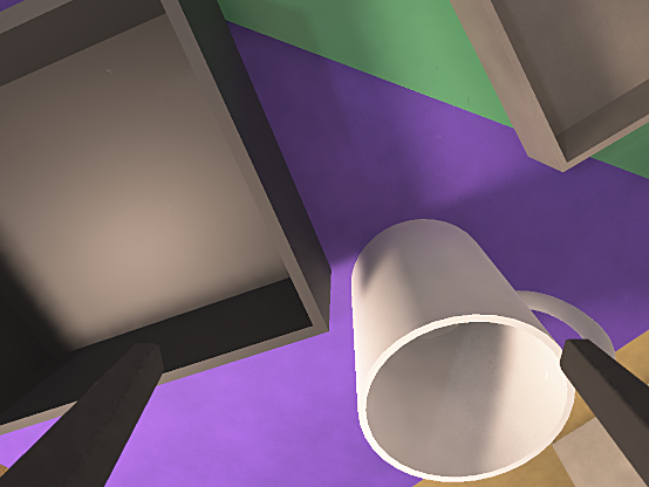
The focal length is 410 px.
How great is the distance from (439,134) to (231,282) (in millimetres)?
147

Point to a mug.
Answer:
(457, 371)

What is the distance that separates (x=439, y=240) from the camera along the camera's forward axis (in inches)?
8.12

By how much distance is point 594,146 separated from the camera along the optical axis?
178 millimetres

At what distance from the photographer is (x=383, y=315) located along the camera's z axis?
169 mm

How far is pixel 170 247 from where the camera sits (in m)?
0.242

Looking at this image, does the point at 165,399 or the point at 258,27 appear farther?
the point at 165,399

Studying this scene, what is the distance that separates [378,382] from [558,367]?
0.280 feet

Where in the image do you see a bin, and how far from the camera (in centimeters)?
[122, 196], 23.1 centimeters

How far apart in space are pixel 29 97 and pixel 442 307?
0.731 ft

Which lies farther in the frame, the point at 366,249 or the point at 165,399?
the point at 165,399

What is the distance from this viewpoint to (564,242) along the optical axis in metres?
0.239

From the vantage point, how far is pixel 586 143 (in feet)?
0.604

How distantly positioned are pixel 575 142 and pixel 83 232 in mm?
264

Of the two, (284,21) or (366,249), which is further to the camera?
(366,249)

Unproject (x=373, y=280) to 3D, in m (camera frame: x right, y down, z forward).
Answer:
(0.024, 0.018, 0.201)

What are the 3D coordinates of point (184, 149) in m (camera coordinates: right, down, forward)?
(-0.073, -0.050, 0.220)

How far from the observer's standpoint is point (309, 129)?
21.9 cm

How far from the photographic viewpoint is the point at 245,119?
172 millimetres
